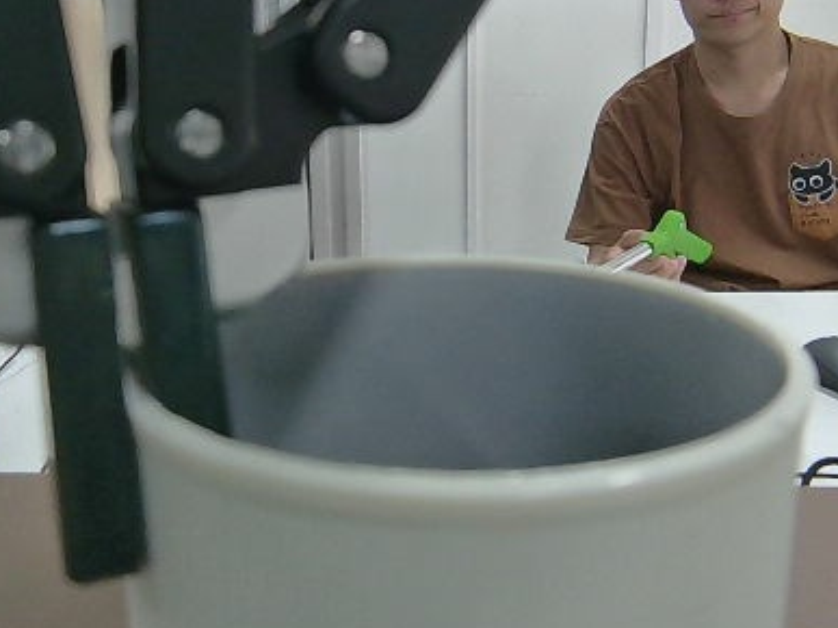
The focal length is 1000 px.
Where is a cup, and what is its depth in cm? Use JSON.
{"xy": [488, 531], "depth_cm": 9.0}
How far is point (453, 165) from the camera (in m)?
2.515
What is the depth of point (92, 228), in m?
0.108
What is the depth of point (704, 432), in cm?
14.3
